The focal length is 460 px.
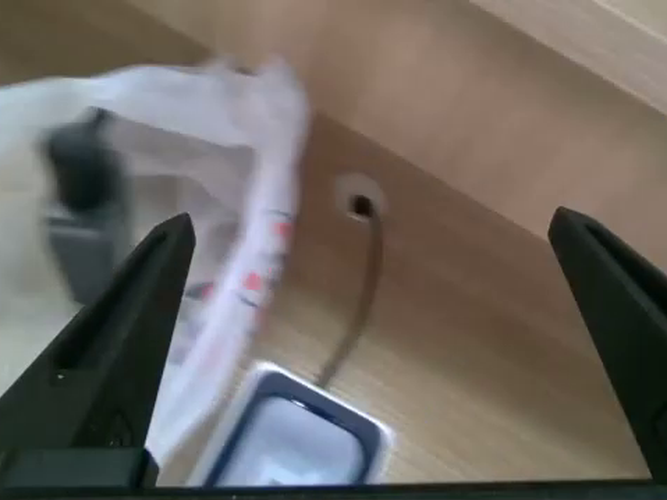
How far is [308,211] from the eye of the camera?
438 millimetres

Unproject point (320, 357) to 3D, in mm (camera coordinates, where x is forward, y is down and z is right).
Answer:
(363, 86, -10)

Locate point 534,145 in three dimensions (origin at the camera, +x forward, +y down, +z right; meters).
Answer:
(0.465, -0.107, 0.206)

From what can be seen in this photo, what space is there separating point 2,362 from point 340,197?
0.31m

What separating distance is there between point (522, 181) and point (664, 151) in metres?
0.13

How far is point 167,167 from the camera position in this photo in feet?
1.25

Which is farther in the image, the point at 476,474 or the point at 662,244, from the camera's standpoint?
the point at 662,244

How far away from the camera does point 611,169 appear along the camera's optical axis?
457 millimetres

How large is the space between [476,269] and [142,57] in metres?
0.40

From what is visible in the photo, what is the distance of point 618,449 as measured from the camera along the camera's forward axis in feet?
1.34

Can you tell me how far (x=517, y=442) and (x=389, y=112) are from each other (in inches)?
13.48

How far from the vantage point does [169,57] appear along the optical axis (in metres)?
0.47

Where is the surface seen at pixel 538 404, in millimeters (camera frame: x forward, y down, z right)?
(407, 139, 184)

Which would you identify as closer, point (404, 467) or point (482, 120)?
point (404, 467)

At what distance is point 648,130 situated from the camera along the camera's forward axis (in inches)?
16.35

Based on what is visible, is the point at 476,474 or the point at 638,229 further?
the point at 638,229

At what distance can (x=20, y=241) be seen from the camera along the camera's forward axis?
1.090 feet

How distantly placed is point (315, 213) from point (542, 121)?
0.784 feet

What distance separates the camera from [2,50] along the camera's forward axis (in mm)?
408

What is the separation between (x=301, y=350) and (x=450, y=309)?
0.509 ft

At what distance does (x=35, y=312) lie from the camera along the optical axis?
0.31m
